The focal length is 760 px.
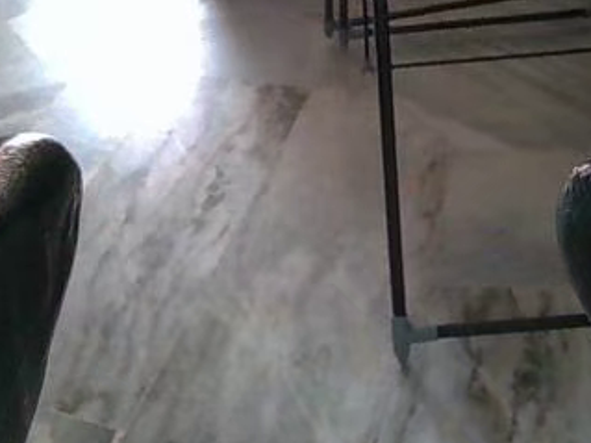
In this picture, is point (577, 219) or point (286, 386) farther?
point (286, 386)

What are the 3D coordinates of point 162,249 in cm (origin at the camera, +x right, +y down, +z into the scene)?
(-20.4, 4.1, 116.6)

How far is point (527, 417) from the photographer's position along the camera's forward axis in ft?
3.015

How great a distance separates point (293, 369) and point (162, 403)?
0.558 feet

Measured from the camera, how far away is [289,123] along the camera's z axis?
53.93 inches

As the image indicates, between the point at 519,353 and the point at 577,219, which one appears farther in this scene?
the point at 519,353

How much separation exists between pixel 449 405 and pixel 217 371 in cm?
29.2

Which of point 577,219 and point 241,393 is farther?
point 241,393

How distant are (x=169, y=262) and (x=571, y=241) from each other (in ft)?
3.503

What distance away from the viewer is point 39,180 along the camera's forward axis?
8.6cm

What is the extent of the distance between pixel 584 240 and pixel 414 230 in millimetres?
1061

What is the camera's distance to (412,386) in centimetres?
96.0

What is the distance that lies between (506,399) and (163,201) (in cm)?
61.4

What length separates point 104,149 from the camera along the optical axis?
1.364 m

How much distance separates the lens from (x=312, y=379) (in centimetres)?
98.1

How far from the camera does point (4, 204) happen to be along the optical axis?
3.05 inches

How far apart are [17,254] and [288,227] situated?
110.2cm

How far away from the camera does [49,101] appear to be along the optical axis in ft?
4.901

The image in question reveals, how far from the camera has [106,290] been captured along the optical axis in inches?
43.95

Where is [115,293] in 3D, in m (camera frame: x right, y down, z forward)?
(-0.261, 0.103, 1.112)

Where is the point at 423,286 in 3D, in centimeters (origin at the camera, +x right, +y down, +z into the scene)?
(17.8, 8.8, 107.1)
